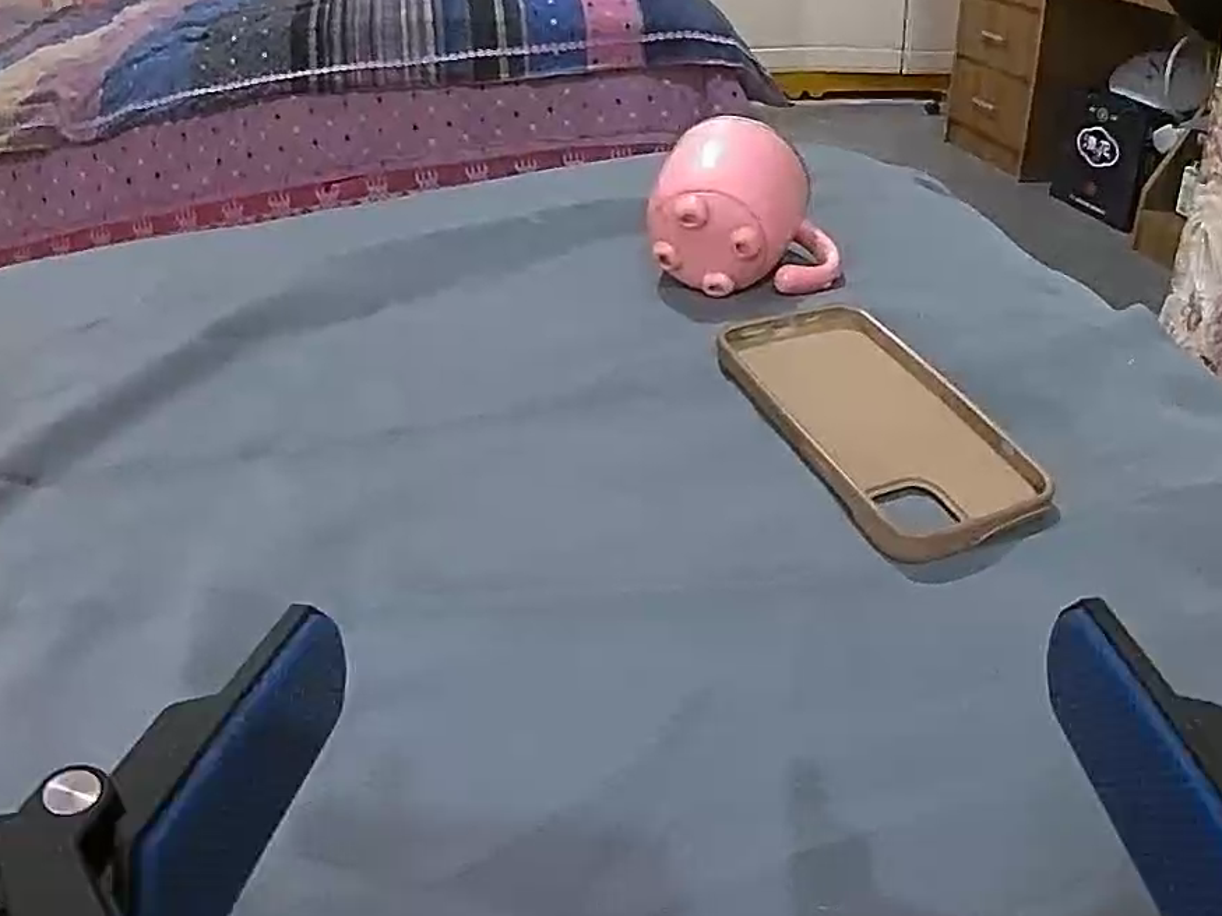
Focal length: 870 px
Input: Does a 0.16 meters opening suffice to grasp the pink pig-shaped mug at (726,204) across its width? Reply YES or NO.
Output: YES
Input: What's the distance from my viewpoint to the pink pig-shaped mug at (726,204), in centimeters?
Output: Its depth is about 40.5 centimeters.
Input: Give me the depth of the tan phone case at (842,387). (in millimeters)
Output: About 354 millimeters.
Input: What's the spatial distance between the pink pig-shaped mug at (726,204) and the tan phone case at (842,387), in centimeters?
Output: 11.0 centimeters or so.
